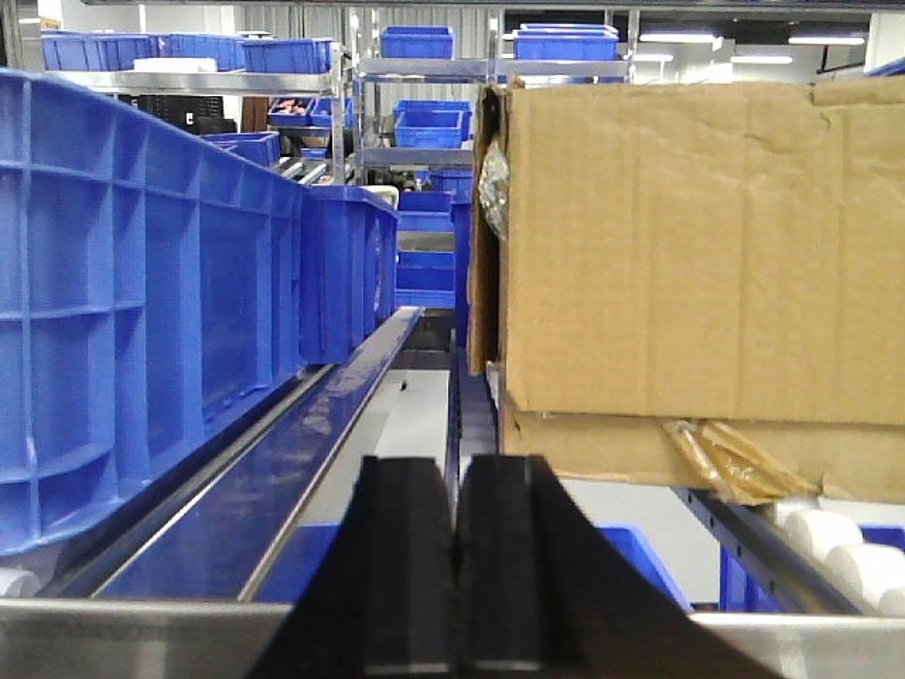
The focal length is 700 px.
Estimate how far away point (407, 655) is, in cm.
6.9
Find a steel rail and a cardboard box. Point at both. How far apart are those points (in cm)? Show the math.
Steel rail: at (129, 637), depth ≈ 20.5 cm
Cardboard box: at (707, 255), depth ≈ 32.0 cm
Gap in the image plane ≈ 24.1 cm
Depth gap = 32.0 − 20.5 = 11.5 cm
Total distance = √(gap in the image plane² + depth gap²) = √(24.1² + 11.5²) = 26.7 cm
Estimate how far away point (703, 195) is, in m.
0.318
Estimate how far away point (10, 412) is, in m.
0.239
